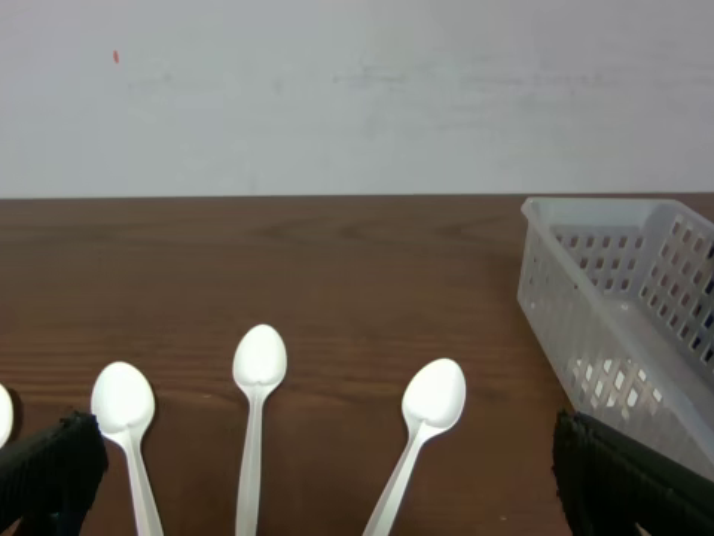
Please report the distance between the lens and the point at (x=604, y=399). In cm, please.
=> 29.0 cm.
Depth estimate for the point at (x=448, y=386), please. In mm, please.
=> 325 mm.
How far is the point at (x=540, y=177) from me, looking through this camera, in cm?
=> 63.0 cm.
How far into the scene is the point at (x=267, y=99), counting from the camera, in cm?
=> 54.3 cm.
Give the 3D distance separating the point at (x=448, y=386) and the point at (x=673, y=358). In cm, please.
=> 18.1 cm.
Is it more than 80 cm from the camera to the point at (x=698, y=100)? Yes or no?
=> No.
